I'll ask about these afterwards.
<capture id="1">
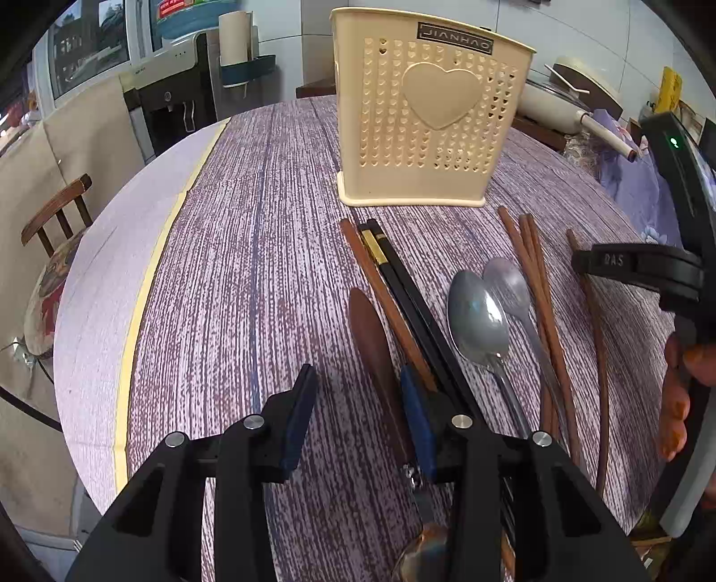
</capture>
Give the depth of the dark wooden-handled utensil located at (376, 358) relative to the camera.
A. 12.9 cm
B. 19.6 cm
A

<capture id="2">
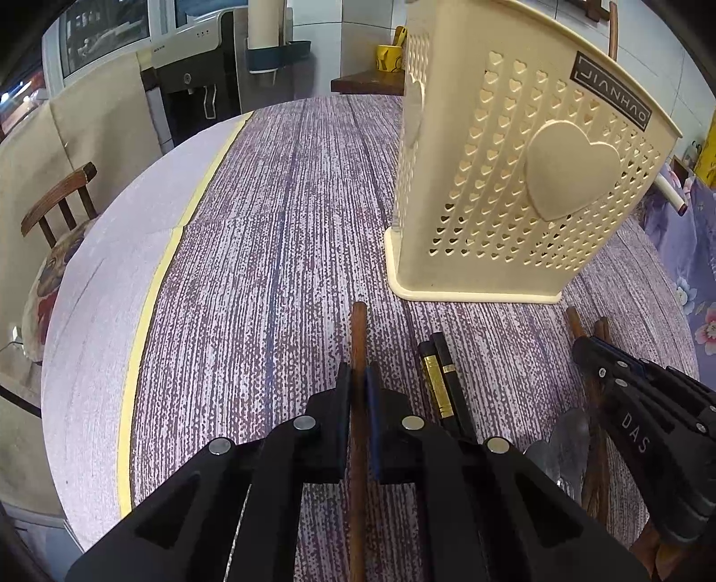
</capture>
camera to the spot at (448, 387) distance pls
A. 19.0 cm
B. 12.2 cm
B

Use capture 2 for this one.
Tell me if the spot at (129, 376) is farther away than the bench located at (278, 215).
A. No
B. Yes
A

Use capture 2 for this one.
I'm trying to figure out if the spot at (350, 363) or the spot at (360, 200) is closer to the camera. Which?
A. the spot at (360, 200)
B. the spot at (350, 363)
B

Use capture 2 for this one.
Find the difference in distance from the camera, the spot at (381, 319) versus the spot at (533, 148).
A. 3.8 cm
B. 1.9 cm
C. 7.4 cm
C

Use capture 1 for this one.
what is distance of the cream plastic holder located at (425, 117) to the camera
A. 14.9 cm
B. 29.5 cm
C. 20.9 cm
A

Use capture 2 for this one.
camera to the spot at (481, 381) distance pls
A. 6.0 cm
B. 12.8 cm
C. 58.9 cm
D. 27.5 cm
B

